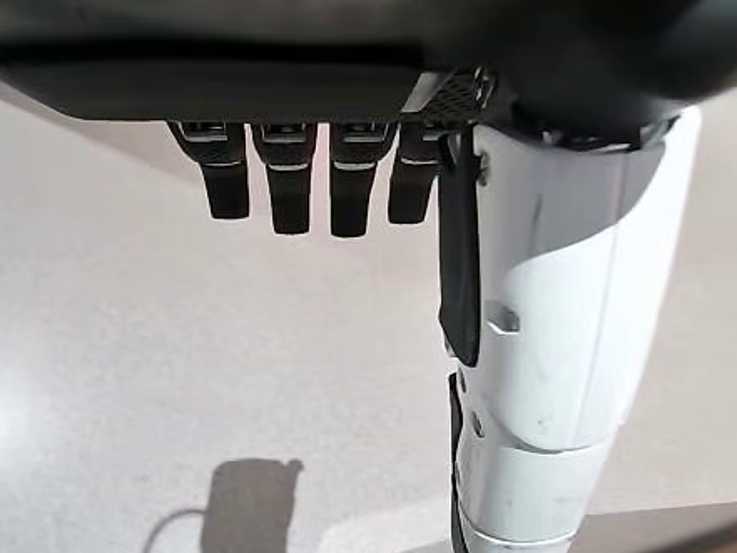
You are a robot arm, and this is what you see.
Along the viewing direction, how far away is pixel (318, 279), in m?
0.816 m
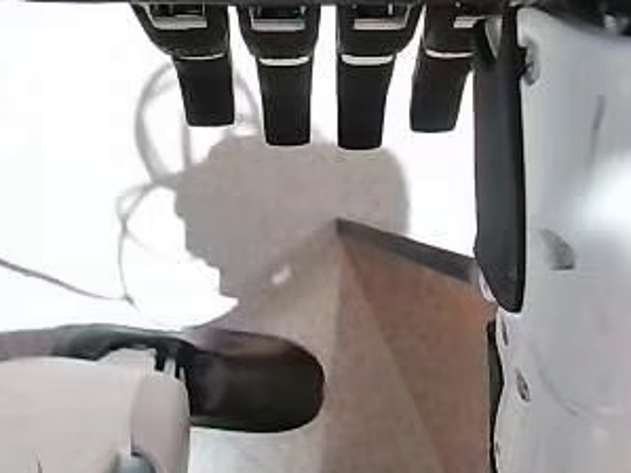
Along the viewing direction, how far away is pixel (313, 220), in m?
0.503 m
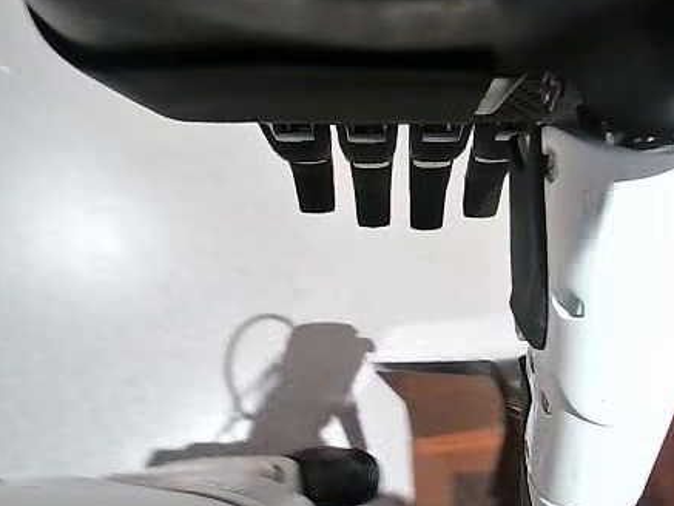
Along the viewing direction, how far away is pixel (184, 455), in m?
0.571 m
